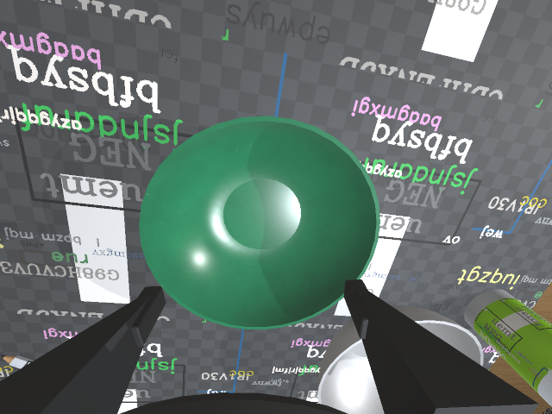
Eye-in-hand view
closest between the surface at (79,85) and the surface at (451,133): The surface at (79,85)
farther from viewpoint the bowl at pixel (259,222) vs the surface at (307,141): The bowl at pixel (259,222)
lens-to-surface at (446,122) distance: 21.3 cm
extra camera distance the surface at (191,379) compared to the surface at (245,80): 12.1 cm
